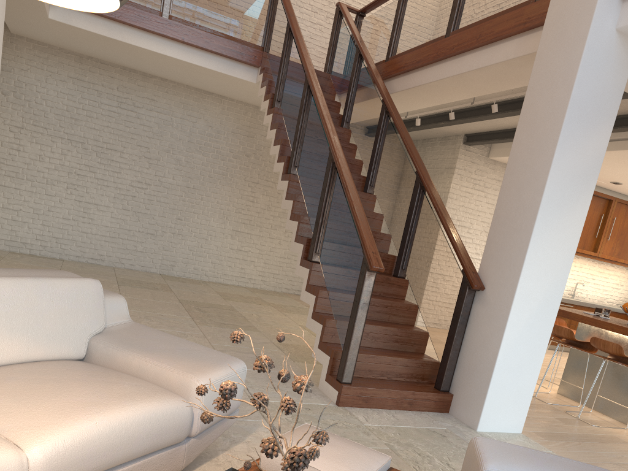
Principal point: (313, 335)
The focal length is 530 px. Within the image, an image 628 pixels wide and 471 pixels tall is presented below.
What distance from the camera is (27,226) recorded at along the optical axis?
767 centimetres

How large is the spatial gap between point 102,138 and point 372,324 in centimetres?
558

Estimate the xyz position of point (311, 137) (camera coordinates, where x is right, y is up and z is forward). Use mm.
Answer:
(-26, 1885, 5088)

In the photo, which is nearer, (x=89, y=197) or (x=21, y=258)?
(x=21, y=258)

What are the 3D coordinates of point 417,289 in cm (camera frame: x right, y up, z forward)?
(93, 41, 477)

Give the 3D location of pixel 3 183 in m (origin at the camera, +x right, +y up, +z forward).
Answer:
(-4.31, 2.11, 7.43)

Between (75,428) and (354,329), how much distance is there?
2.34 m

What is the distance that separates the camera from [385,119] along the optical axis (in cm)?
562

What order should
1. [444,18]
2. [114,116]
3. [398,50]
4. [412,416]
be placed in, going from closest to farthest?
[412,416]
[444,18]
[398,50]
[114,116]

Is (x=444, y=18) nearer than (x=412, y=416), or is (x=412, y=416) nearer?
(x=412, y=416)

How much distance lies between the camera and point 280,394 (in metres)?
1.29

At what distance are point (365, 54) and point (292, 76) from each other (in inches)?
40.2

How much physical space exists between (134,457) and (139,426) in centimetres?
15

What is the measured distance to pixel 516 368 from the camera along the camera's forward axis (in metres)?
3.97

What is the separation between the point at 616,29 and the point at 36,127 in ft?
23.2

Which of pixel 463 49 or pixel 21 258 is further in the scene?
pixel 21 258

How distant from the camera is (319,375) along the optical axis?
4.60 meters

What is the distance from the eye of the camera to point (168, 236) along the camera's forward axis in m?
8.42

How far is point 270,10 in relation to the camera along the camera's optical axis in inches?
265

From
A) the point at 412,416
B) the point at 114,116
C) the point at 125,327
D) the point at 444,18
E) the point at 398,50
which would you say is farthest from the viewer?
the point at 114,116

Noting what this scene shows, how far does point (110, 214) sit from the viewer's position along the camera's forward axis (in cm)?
803

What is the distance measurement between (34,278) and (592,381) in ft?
17.1

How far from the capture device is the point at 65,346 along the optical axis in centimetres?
247
